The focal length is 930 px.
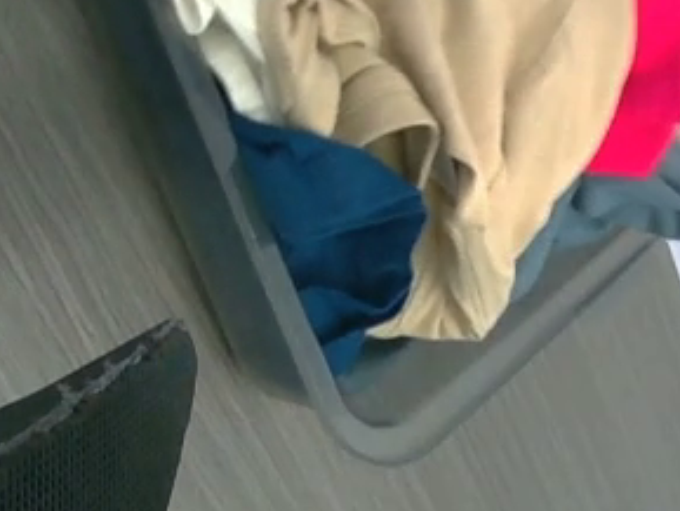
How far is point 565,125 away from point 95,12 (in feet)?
0.631

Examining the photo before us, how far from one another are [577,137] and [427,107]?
73 mm

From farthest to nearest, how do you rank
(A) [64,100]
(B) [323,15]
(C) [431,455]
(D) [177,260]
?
(C) [431,455]
(D) [177,260]
(A) [64,100]
(B) [323,15]

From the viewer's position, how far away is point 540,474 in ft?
1.837

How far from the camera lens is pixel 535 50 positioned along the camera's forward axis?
0.355 m

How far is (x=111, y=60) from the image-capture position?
0.388 m

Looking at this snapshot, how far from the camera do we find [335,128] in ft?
1.080

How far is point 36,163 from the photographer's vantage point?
365mm

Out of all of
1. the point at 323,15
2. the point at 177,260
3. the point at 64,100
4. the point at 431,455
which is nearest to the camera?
the point at 323,15

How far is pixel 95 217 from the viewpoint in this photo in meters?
0.379

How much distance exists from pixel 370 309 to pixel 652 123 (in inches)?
6.04

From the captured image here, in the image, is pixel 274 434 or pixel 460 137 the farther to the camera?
pixel 274 434

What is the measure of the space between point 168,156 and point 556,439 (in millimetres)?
323

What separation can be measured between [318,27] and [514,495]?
1.087 ft

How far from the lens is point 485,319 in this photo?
0.373 meters

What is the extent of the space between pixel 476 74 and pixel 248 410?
0.595 ft

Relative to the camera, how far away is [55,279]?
36.7 cm

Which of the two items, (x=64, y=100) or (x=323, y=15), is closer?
(x=323, y=15)

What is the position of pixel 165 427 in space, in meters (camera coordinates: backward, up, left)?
(-0.141, -0.025, 0.025)

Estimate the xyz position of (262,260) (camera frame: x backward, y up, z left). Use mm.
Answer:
(-332, -1, 26)

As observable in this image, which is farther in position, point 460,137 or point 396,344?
point 396,344

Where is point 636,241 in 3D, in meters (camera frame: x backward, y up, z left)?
(-0.493, 0.008, -0.164)

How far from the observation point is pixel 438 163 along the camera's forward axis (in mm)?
331
